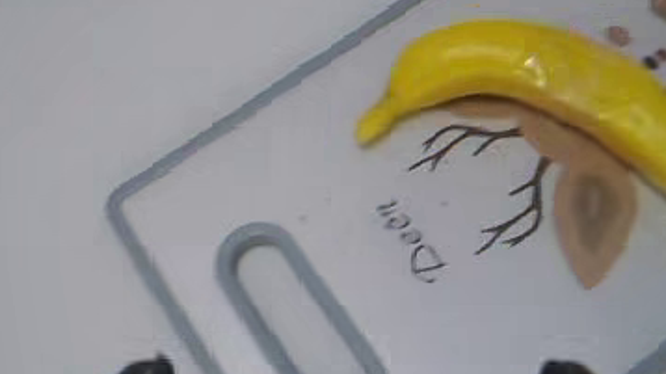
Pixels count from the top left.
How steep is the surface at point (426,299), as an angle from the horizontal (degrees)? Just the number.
1
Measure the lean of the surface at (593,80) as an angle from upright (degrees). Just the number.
81
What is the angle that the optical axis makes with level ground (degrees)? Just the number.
64
